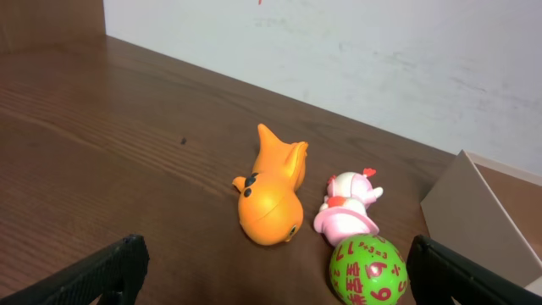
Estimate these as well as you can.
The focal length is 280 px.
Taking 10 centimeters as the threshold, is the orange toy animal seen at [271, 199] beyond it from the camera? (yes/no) Yes.
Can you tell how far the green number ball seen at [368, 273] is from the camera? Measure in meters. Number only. 0.220
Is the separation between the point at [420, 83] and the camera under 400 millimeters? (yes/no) No.
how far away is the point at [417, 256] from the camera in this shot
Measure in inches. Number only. 3.5
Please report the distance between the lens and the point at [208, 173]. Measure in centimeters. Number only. 35.4
